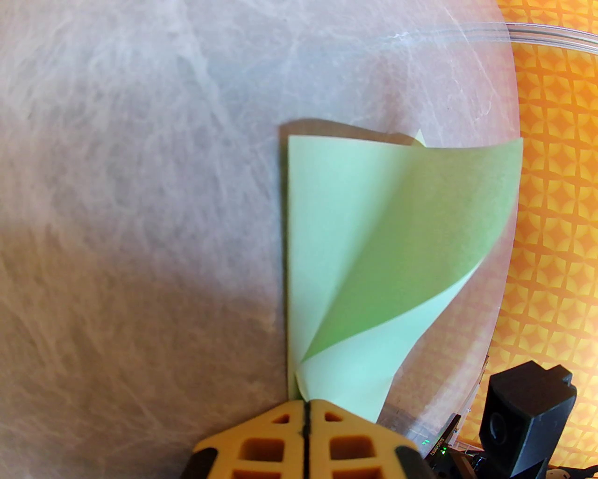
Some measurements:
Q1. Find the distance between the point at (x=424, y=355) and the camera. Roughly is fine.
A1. 7in.

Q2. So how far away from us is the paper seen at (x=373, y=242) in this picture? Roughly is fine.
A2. 4in.

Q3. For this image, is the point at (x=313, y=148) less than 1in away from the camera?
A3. No.

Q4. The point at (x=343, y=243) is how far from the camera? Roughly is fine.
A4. 3in.

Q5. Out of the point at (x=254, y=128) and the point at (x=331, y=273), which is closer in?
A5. The point at (x=254, y=128).

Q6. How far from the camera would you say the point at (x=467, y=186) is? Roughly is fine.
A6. 4in.

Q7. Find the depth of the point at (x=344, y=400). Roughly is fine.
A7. 4in.

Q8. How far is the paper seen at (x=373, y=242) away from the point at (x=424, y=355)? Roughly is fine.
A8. 5in.

